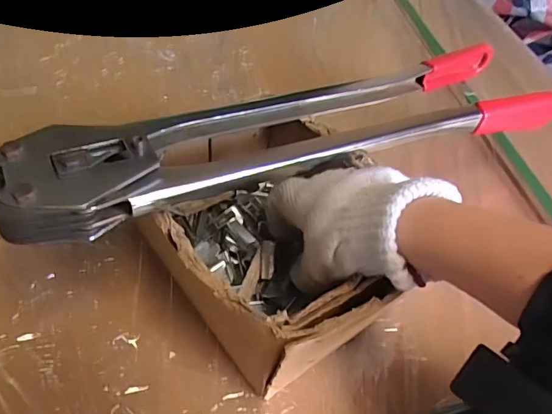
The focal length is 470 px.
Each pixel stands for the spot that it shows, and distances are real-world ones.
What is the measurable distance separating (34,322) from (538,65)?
643 mm

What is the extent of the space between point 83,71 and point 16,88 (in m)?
0.077

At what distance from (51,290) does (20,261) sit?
0.125ft

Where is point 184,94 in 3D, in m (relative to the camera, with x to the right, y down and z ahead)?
(-0.105, -0.129, 0.529)

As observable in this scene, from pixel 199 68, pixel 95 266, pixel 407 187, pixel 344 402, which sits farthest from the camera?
pixel 199 68

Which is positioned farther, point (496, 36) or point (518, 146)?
point (496, 36)

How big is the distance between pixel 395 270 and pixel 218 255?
0.526ft

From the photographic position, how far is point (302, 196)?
31.8 centimetres

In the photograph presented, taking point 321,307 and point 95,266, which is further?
point 95,266

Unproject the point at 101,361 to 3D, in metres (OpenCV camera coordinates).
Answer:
(-0.123, 0.108, 0.321)

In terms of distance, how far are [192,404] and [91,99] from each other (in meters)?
0.355

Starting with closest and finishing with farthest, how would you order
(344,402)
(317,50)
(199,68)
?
(344,402) → (199,68) → (317,50)

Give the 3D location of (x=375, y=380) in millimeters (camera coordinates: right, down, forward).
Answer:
(73, 127, 348)

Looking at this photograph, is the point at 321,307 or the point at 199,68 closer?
the point at 321,307

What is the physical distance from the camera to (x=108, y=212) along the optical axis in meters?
0.289

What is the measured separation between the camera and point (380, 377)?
1.146 ft

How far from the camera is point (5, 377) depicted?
0.297 metres

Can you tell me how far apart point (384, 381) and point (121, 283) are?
8.53 inches

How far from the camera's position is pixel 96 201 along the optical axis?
0.904 ft

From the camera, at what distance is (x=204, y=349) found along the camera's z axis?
1.123 ft

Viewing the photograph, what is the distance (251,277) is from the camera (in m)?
0.349

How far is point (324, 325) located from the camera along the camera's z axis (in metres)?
0.270

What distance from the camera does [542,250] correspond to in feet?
0.739
